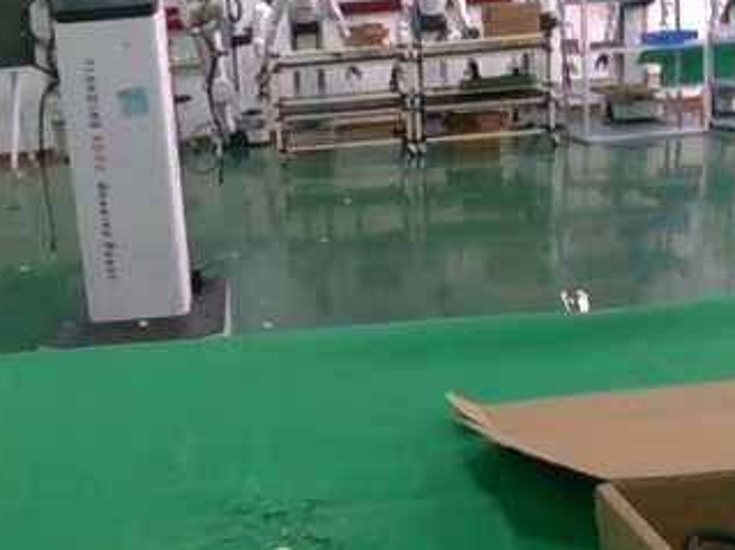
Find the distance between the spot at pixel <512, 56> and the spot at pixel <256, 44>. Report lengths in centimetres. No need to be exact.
165 centimetres
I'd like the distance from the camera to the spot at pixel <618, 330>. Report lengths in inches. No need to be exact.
36 inches
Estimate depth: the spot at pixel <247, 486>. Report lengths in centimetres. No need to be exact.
63 centimetres
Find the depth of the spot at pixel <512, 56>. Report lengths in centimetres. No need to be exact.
599 centimetres
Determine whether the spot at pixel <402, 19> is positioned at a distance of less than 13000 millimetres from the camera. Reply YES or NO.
YES
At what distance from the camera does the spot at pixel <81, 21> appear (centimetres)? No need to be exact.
263 centimetres
